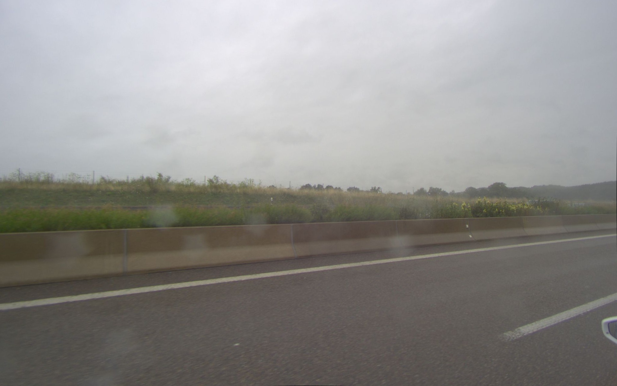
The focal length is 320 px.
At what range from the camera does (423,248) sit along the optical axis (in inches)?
369

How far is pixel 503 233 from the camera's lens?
12.1 meters

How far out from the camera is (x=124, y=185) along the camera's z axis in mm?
25950

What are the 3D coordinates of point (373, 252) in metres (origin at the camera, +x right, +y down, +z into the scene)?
(1.74, 1.51, 8.76)

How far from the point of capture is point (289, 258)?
24.4 ft

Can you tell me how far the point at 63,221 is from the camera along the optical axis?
231 inches

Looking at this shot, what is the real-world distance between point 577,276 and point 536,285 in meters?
1.56

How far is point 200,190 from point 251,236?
23.2 metres

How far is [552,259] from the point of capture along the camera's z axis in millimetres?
7993

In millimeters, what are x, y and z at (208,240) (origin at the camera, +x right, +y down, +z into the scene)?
(-2165, 915, 6698)

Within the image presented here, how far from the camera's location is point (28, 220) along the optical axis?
5.75m

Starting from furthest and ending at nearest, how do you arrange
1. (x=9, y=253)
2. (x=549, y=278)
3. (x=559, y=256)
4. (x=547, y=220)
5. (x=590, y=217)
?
1. (x=590, y=217)
2. (x=547, y=220)
3. (x=559, y=256)
4. (x=549, y=278)
5. (x=9, y=253)

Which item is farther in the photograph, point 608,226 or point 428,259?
point 608,226

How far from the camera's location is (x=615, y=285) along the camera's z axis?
576 cm

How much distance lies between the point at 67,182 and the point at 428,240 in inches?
1113

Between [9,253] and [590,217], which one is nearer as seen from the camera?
[9,253]

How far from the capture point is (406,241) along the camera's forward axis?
9.55 m

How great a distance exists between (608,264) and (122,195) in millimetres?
28172

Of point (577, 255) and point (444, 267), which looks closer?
point (444, 267)

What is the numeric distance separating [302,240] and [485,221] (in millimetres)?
7845

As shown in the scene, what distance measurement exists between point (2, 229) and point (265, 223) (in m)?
4.79

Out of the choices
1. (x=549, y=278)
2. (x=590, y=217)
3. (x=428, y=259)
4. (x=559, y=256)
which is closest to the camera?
(x=549, y=278)

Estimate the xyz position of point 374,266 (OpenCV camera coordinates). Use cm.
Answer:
(143, 153, 706)
